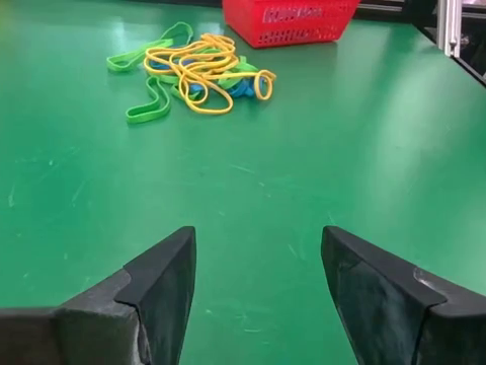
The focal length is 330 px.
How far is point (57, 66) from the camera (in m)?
0.317
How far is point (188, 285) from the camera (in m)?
0.093
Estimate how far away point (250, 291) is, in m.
0.164
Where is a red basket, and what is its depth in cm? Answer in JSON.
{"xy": [271, 23], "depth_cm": 36.5}
